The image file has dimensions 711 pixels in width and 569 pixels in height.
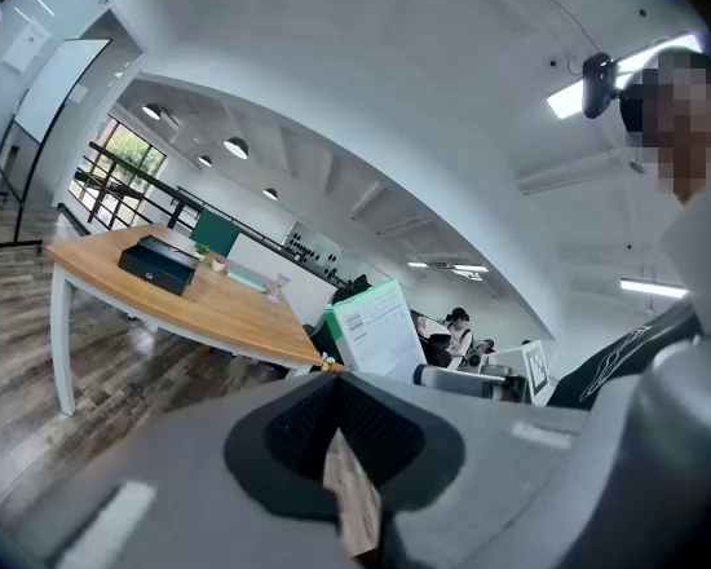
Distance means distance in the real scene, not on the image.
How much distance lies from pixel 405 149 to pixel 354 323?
85.60 inches

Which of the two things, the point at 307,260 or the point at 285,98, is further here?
the point at 307,260

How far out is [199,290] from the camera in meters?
0.61

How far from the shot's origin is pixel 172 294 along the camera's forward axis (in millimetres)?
466

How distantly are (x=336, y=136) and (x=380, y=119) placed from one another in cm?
54.4

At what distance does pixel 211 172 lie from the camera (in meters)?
4.98

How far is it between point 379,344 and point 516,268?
2965 mm

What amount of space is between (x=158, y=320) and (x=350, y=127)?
208.6cm

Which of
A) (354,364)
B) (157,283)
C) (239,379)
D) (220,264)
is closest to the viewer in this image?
(354,364)

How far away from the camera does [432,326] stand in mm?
1504

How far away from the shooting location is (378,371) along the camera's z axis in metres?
0.15

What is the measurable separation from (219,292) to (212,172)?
23.499 ft

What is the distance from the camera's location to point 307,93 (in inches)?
55.65

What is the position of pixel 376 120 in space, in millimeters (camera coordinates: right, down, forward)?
(256, -1661, 1622)

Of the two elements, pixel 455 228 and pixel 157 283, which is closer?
pixel 157 283

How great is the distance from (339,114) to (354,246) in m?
5.15

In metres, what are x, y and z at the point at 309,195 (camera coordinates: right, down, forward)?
(-1.390, -2.749, 5.558)

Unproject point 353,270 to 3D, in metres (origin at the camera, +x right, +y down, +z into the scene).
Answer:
(-0.069, -0.517, 7.434)

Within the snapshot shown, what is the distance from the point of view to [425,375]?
0.574ft

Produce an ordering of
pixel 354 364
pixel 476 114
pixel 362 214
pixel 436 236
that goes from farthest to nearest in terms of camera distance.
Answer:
pixel 362 214 → pixel 436 236 → pixel 476 114 → pixel 354 364

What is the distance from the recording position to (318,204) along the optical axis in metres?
5.81

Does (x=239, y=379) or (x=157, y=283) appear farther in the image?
(x=239, y=379)

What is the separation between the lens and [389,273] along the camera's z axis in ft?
23.32
